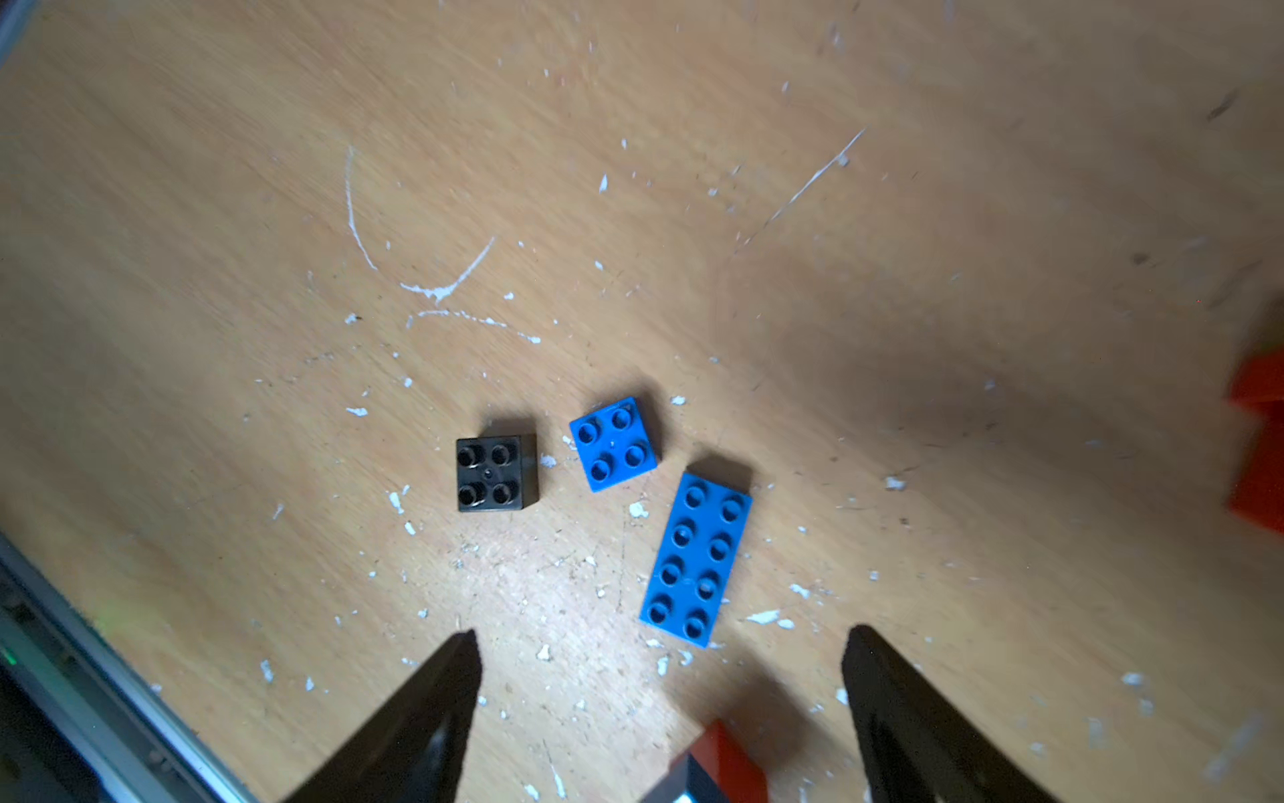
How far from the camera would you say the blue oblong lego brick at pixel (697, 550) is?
192 mm

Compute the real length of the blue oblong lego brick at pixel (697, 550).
63 mm

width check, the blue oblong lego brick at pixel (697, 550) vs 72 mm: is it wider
no

